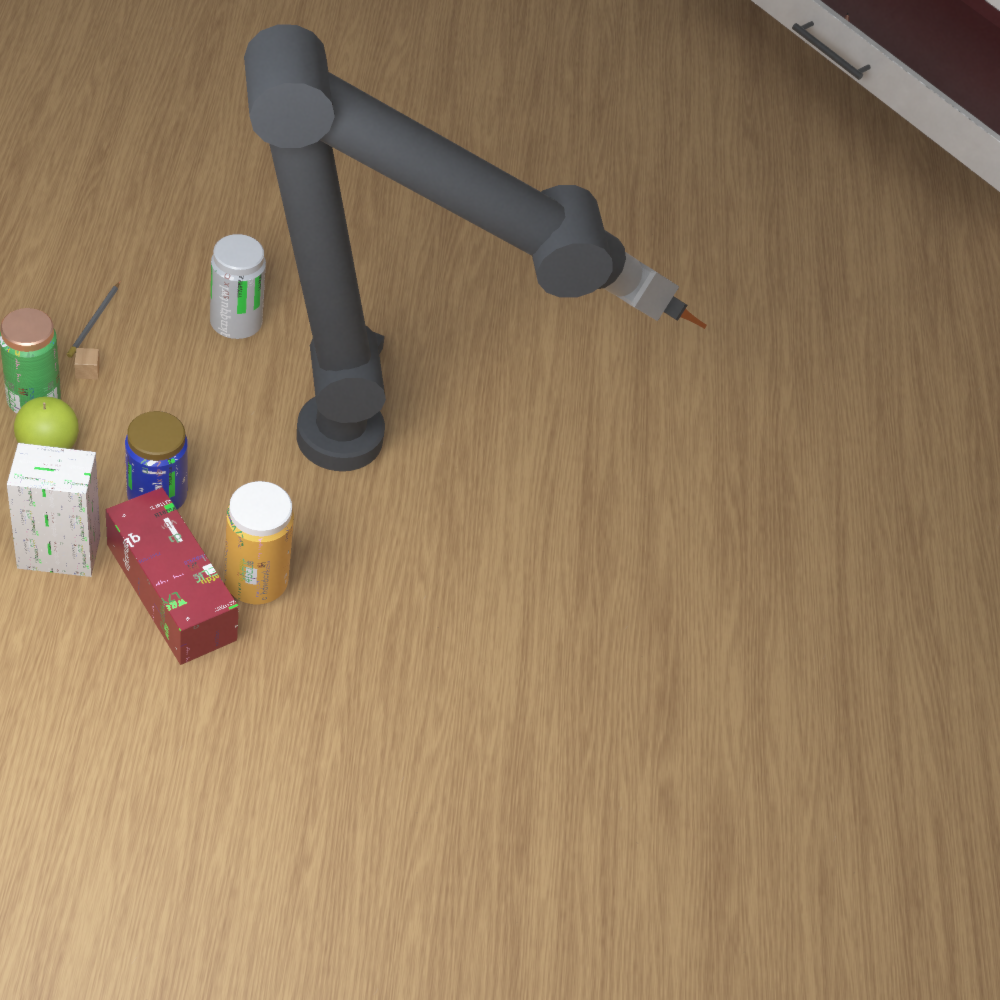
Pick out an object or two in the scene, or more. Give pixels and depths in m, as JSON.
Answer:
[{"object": "jar", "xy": [29, 357], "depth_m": 2.061}]

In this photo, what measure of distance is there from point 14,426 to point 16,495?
0.208 metres

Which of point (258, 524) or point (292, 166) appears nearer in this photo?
point (292, 166)

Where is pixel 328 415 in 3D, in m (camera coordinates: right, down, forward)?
(-0.208, -0.103, 2.093)

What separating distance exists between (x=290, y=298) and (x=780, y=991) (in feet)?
3.650

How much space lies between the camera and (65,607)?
1.991m

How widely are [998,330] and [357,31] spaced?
1092 mm

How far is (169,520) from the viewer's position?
200.0cm

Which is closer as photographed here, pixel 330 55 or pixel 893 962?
pixel 893 962

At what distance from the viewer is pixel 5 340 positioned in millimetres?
2053

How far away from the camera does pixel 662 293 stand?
2.002 meters

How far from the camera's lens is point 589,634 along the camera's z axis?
6.813 feet

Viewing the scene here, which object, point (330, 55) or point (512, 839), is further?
point (330, 55)

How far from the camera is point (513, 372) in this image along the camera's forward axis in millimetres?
2321

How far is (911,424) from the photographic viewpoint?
237.1 cm

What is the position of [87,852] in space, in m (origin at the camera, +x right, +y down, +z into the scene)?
(-0.434, 0.371, 1.811)

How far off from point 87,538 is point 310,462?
32.7cm

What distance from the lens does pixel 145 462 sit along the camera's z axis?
6.583ft
